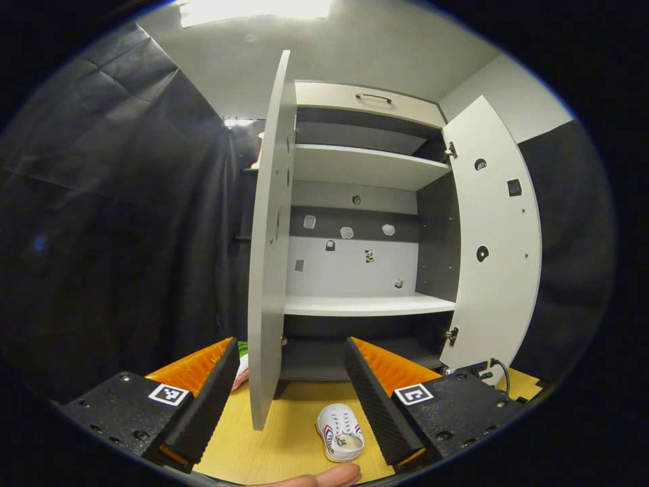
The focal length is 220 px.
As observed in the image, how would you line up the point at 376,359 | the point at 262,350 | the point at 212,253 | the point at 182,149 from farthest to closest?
the point at 212,253 > the point at 182,149 > the point at 262,350 > the point at 376,359

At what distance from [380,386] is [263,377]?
0.678 ft

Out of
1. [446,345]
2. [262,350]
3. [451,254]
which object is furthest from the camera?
[451,254]

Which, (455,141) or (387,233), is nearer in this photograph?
(455,141)

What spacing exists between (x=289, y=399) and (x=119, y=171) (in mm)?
869

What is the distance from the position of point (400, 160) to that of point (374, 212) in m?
0.283

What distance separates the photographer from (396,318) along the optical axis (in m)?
0.746

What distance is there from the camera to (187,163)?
2.417 ft

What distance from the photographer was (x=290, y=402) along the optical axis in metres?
0.429

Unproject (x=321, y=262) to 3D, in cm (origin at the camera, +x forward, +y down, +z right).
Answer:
(78.7, 8.0, -1.0)

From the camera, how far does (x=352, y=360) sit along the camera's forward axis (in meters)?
0.127

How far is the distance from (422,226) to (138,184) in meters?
1.018

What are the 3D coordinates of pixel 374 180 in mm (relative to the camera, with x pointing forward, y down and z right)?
(770, -265, 196)

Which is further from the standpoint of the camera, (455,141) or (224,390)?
(455,141)

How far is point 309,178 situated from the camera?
775 mm

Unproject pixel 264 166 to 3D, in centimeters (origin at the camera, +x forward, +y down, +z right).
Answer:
(22.1, -9.8, -6.4)

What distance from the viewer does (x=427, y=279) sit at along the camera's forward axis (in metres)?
0.717

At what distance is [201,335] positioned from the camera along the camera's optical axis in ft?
2.655

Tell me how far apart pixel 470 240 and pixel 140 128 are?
1.028 m

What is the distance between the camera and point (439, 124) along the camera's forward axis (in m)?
0.543

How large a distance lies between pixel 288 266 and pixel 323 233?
0.186m

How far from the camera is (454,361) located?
0.422 metres

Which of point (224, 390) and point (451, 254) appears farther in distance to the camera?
point (451, 254)
